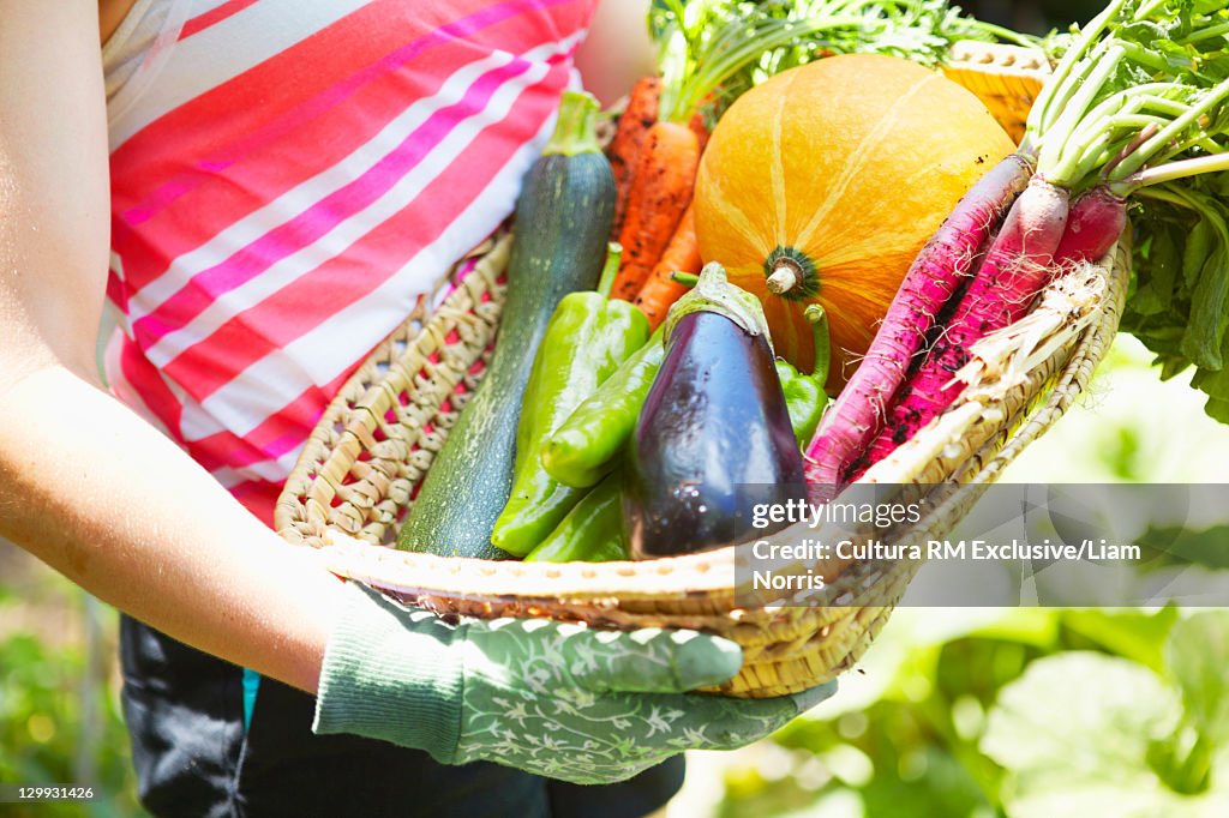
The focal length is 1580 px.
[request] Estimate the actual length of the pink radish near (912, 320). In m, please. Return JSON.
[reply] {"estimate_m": 0.171}
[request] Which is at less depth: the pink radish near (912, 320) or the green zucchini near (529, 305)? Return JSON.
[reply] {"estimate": "pink radish"}
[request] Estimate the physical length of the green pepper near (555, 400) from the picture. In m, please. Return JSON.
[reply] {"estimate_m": 0.153}
